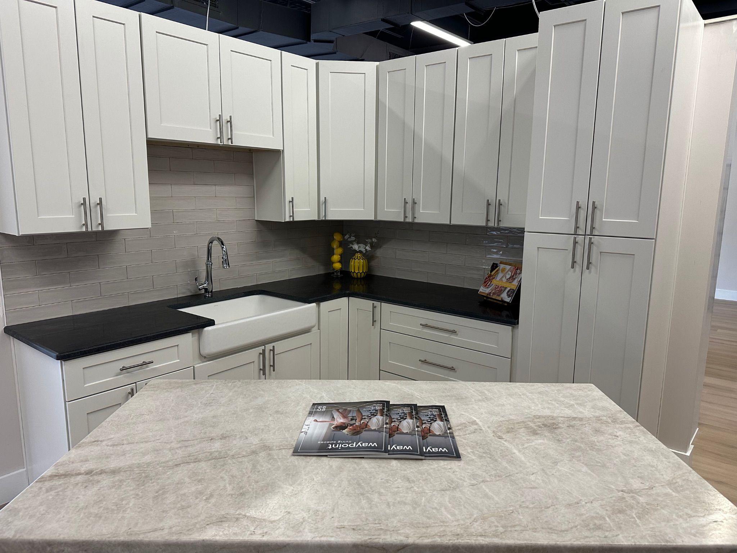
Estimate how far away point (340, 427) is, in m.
1.39
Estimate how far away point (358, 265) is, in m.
4.09
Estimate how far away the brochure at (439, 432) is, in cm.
137.8
